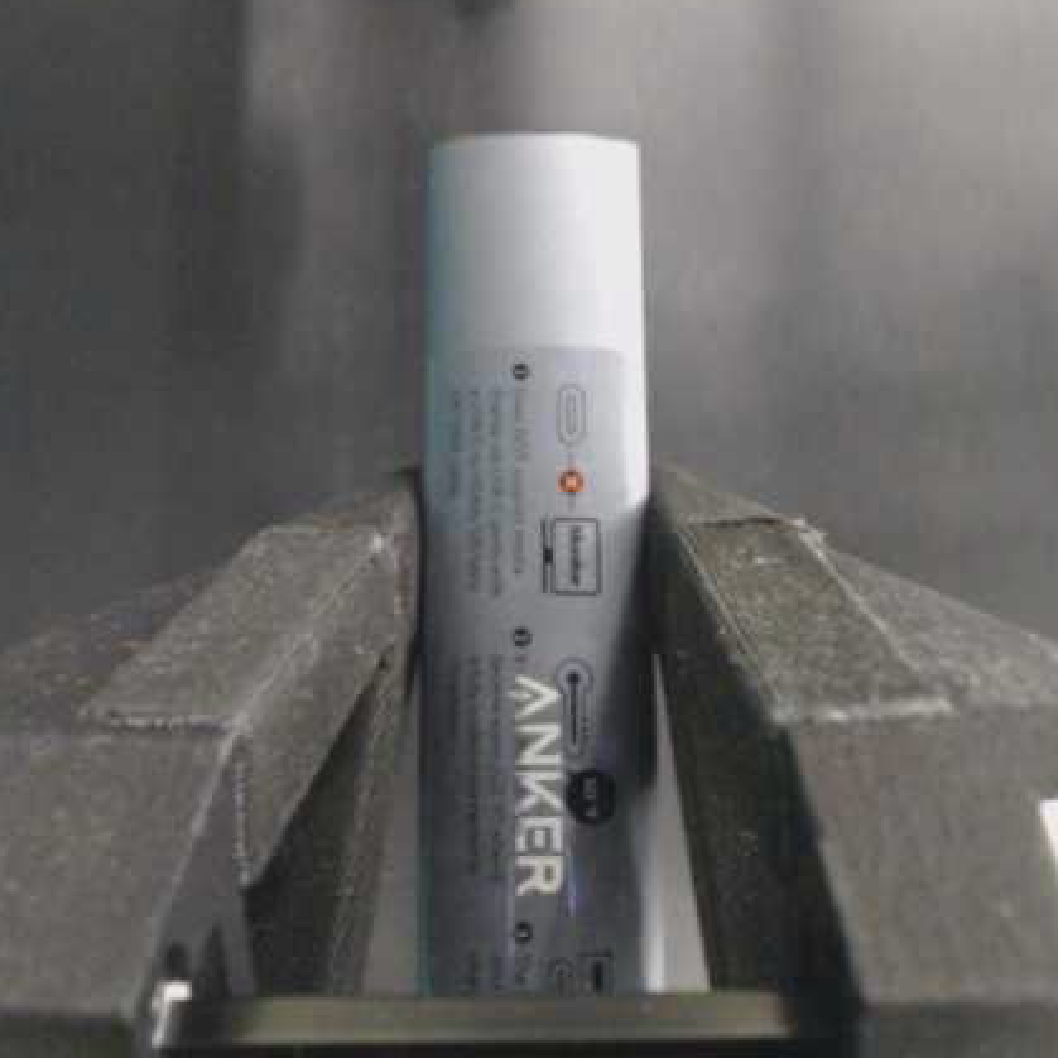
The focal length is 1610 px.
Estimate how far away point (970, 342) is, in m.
0.278
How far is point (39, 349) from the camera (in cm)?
26.5
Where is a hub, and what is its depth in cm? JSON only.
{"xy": [534, 326], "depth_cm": 14.4}
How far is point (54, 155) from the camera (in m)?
0.265
